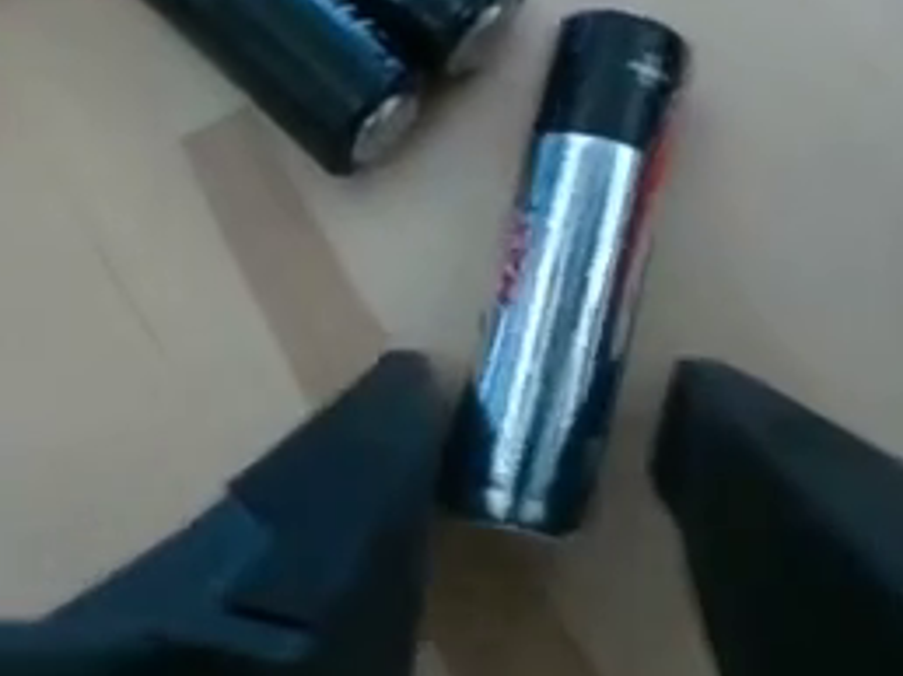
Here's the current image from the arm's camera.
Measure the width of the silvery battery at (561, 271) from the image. Somewhere near 11 millimetres.
